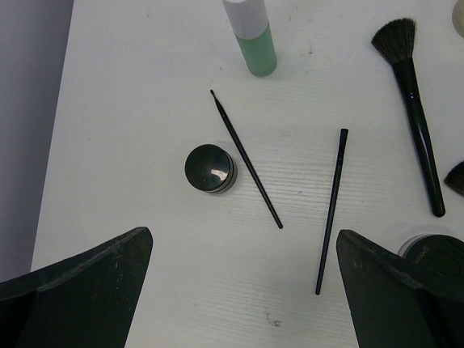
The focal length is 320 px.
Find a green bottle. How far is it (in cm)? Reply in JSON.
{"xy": [246, 14], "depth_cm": 22.9}
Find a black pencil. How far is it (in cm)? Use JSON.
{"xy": [227, 121], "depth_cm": 32.8}
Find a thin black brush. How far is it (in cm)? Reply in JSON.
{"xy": [394, 40], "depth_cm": 29.6}
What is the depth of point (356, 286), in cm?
12.2
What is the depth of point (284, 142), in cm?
31.9
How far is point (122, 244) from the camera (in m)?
0.121
